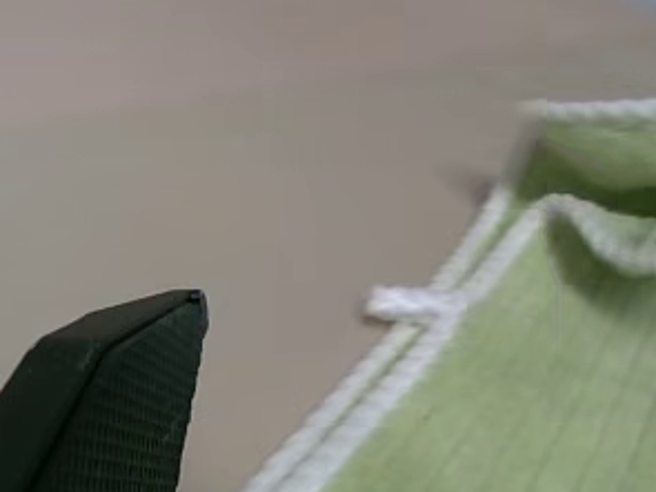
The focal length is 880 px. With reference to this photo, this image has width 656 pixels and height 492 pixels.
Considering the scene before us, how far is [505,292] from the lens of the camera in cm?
30.7

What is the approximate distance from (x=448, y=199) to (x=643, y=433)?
0.461 ft

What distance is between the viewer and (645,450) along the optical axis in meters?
0.26

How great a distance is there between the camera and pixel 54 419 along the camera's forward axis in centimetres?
6.9

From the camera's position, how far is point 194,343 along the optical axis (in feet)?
0.33

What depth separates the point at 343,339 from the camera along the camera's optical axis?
0.28 m

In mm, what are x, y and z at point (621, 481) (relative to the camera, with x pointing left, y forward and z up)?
(-86, 250, -69)

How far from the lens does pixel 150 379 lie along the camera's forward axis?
86mm

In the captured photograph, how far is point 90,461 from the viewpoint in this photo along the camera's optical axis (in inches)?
2.83

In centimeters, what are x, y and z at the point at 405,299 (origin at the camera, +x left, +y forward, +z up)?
(-2.7, 30.0, -1.8)

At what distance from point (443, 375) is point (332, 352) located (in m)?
0.04

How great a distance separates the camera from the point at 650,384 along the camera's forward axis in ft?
0.94

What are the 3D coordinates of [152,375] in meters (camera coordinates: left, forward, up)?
(0.017, 0.086, -0.013)

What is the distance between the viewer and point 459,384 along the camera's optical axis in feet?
0.88

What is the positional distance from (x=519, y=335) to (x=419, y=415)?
57mm
